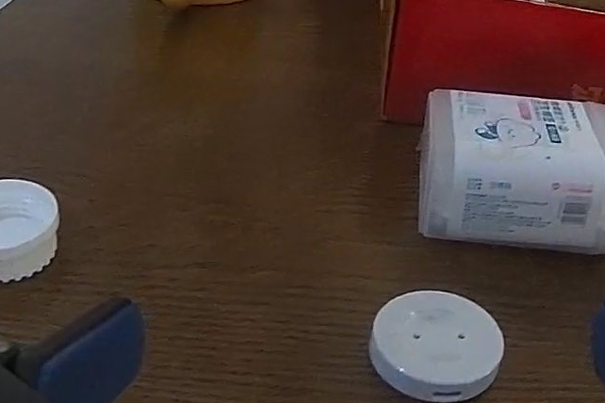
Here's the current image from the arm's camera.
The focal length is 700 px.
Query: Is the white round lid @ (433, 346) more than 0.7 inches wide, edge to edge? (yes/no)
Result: yes
